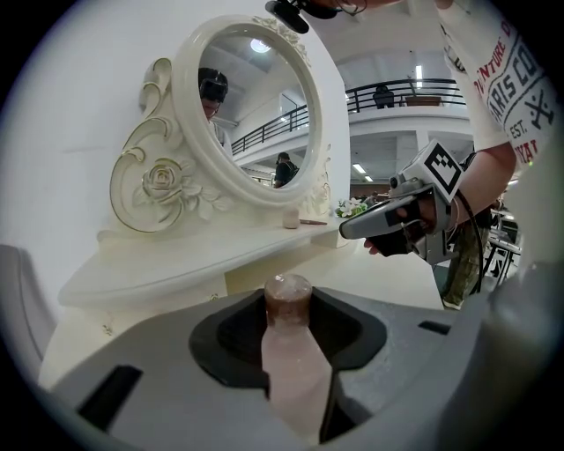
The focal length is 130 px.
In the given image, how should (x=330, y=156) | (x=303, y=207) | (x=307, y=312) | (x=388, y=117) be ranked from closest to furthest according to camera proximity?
(x=307, y=312) → (x=303, y=207) → (x=330, y=156) → (x=388, y=117)

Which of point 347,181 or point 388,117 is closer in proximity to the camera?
point 347,181

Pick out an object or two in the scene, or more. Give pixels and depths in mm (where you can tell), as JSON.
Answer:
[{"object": "oval mirror", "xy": [251, 106]}, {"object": "brownish cap", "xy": [289, 298], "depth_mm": 77}]

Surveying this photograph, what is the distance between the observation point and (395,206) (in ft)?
0.418

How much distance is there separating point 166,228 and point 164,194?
55mm

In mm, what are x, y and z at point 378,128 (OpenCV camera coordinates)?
(1942, -1965, 2003)

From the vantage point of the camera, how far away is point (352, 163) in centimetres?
420.8

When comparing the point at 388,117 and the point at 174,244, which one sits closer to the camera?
the point at 174,244

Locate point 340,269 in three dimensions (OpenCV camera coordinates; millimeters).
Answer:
(146, 115, 311)

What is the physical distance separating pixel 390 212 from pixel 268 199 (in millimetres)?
249

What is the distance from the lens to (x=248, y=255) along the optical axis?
0.557ft

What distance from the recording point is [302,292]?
8.3 cm

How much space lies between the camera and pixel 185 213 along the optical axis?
0.644ft

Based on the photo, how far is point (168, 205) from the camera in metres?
0.171

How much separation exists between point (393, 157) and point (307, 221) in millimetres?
4904

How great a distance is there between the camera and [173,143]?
157 mm

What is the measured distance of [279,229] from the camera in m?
0.304

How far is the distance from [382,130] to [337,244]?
306.4cm
